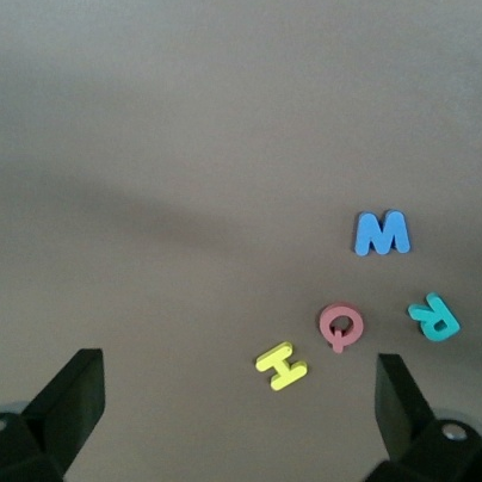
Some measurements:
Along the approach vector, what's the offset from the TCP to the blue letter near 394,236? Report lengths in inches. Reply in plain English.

Only counting the approach direction, the blue letter near 394,236 is forward of the fingertip plane by 6.7 inches.

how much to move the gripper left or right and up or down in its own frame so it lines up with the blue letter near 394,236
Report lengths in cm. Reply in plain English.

In the gripper frame, pointing the fingers straight at the blue letter near 394,236 calls for a shift of 9.9 centimeters to the right and 2.1 centimeters up.

